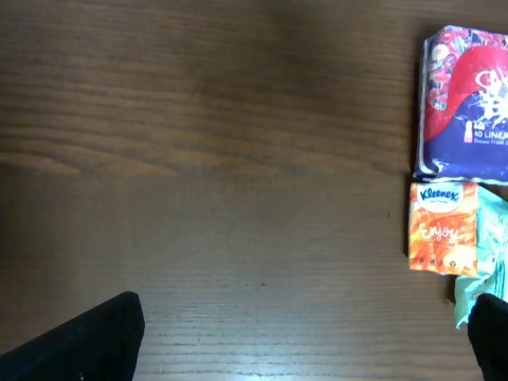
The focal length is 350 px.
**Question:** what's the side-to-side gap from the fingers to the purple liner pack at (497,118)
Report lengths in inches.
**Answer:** right 5.9 inches

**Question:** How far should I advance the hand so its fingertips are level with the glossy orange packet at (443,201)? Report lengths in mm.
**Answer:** about 178 millimeters

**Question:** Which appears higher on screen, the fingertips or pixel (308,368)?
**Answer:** the fingertips

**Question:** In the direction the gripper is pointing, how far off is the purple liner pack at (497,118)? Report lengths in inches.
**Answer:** about 7.6 inches

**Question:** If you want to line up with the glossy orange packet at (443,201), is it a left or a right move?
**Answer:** right

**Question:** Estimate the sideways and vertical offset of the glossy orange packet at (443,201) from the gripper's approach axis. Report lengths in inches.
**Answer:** right 4.5 inches and down 2.3 inches

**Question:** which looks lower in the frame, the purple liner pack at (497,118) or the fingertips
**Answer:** the fingertips

